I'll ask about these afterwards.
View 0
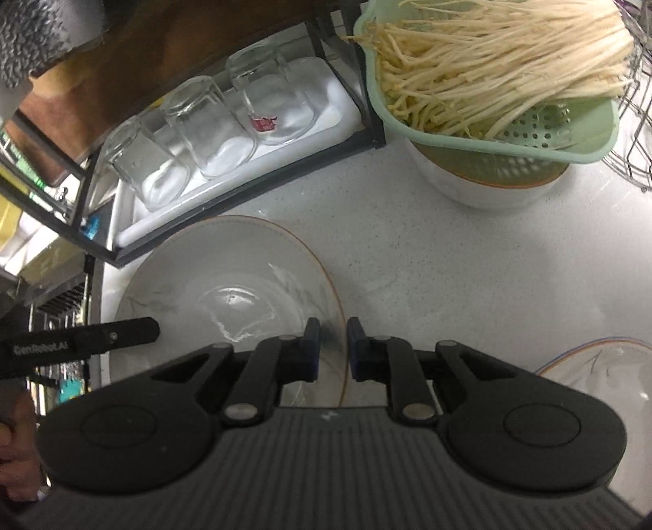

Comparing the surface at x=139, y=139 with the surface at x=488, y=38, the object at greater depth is the surface at x=139, y=139.
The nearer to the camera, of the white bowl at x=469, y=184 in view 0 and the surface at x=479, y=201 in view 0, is the white bowl at x=469, y=184 in view 0.
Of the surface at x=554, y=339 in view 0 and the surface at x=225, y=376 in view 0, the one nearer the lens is the surface at x=225, y=376 in view 0.
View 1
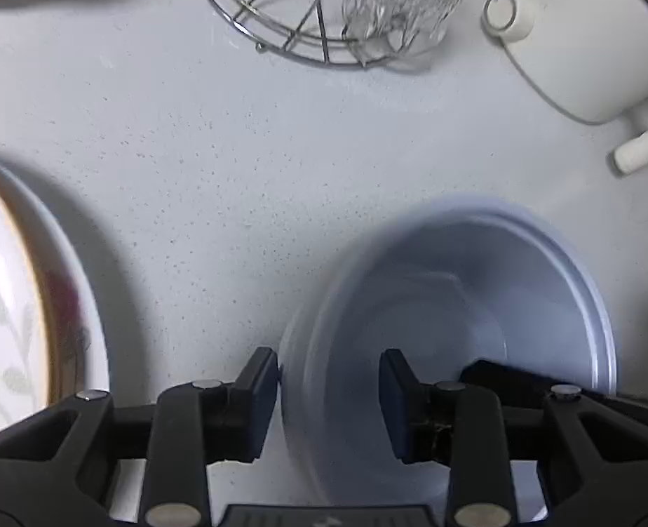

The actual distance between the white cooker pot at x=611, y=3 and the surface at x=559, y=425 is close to 33.0 centimetres.
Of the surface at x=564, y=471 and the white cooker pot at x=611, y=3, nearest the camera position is the surface at x=564, y=471.
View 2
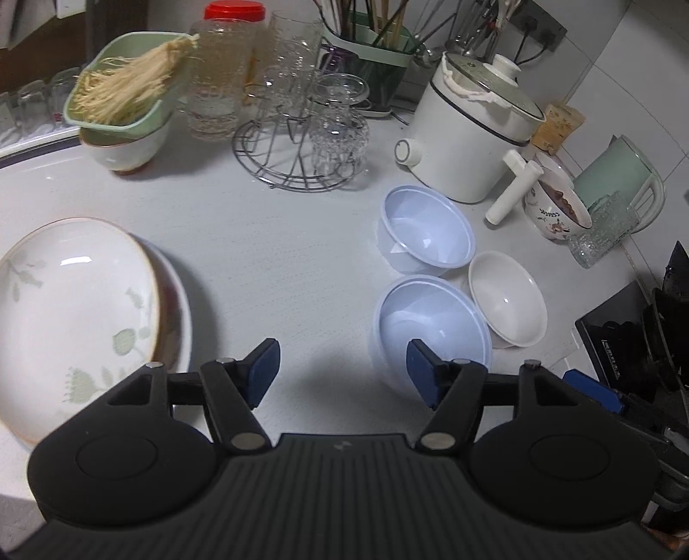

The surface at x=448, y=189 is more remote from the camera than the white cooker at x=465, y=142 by 6.8 centimetres.
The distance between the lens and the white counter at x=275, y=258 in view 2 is 30.7 centimetres.
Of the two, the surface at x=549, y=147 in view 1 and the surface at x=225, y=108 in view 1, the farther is the surface at x=549, y=147 in view 1.
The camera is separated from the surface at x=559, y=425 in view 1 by 8.6 centimetres.
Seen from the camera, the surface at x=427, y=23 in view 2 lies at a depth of 45.4 centimetres.
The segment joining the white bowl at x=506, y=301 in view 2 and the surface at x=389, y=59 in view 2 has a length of 39.4 centimetres.
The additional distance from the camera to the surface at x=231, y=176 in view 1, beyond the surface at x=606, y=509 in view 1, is 20.2 centimetres.
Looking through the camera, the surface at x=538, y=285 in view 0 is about 16.3 centimetres away.
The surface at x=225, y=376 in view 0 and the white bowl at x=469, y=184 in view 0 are 13.7 centimetres apart.
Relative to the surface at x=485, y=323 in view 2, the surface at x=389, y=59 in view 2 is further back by 14.6 centimetres.
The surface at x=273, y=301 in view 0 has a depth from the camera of 18.2 centimetres.
